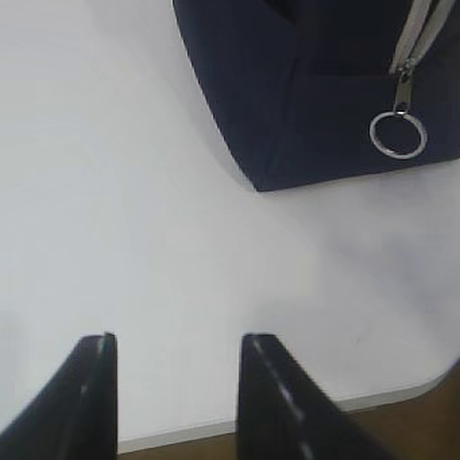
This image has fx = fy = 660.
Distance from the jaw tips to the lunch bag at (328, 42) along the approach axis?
About 23.5 cm.

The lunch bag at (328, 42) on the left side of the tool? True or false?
false

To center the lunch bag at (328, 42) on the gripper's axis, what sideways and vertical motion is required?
7.5 cm to the right and 3.4 cm up.

